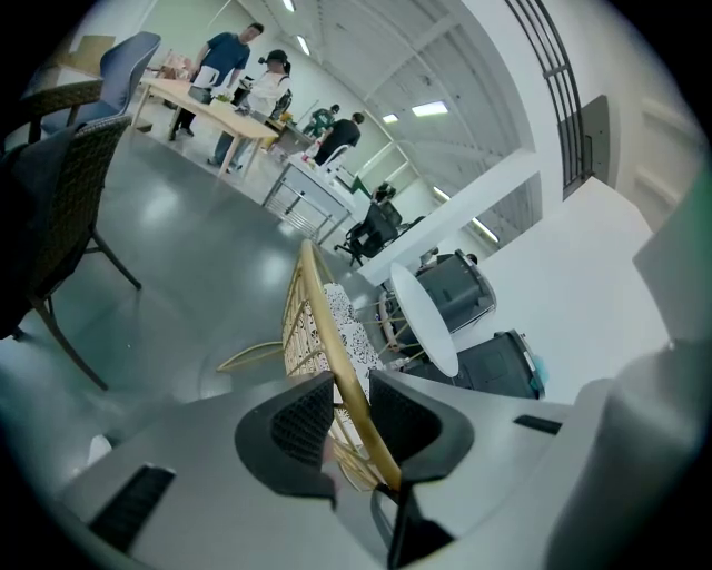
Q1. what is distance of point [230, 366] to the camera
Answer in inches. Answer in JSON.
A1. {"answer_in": 21.2}

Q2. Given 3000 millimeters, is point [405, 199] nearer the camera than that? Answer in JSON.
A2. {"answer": false}

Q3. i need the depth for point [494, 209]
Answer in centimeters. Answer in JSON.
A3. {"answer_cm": 295.8}

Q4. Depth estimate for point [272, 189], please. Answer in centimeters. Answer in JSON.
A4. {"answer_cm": 130.9}

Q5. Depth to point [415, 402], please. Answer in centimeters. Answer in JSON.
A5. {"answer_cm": 6.3}

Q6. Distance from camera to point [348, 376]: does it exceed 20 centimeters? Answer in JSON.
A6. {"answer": false}

